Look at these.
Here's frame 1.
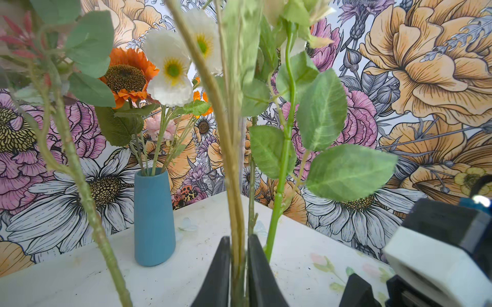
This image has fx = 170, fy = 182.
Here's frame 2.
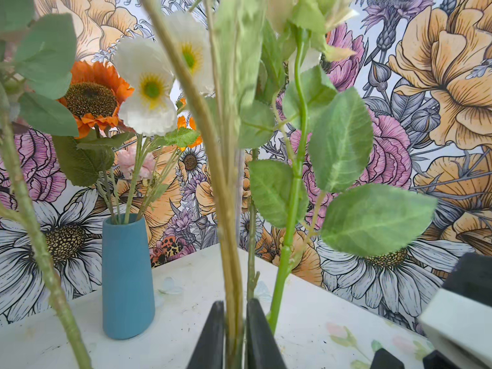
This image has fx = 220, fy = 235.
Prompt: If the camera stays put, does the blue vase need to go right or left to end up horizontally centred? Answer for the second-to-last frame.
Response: right

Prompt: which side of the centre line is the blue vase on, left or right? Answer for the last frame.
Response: left

